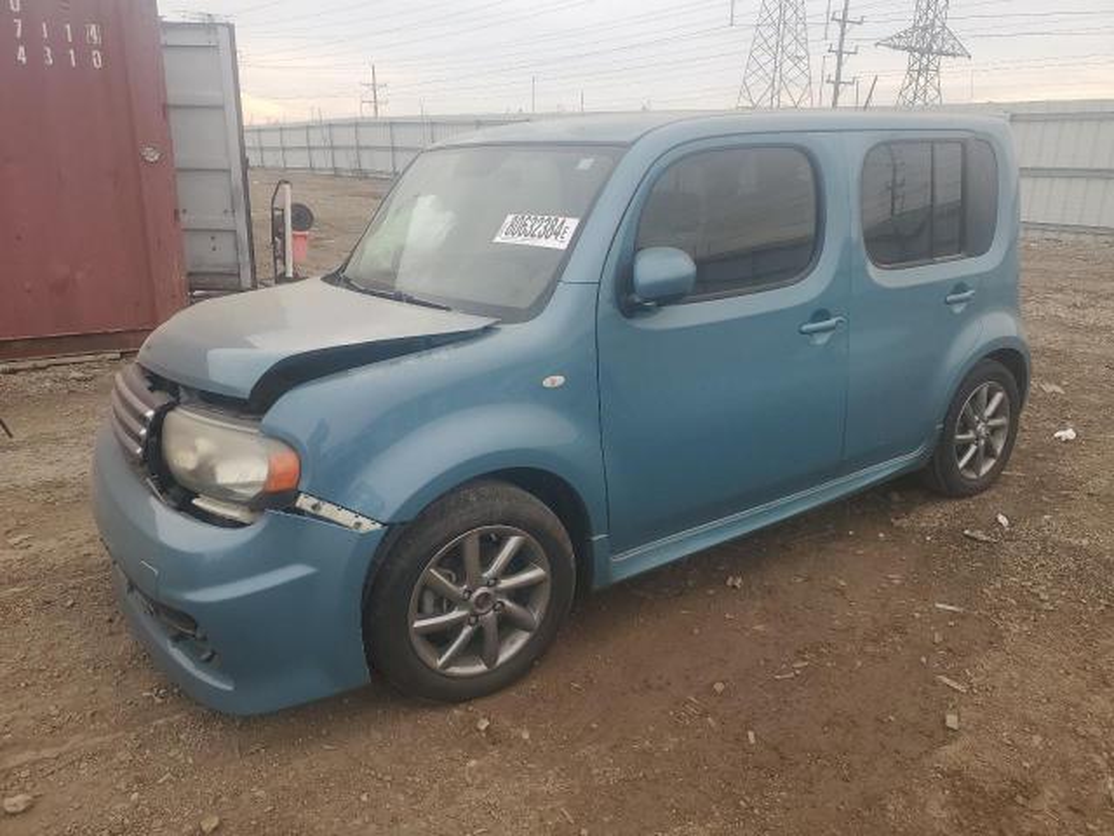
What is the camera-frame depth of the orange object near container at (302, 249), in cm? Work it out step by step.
Opposite edges: (301, 230), (297, 265)
Physical size across the view ~ 30.7 cm
Size in pixels = sqrt((301 - 297)**2 + (265 - 230)**2) = 35 px
Focal length ~ 890 px
Distance from the camera = focal length * physical size / size in pixels = 890 * 30.7 / 35 = 780.7 cm
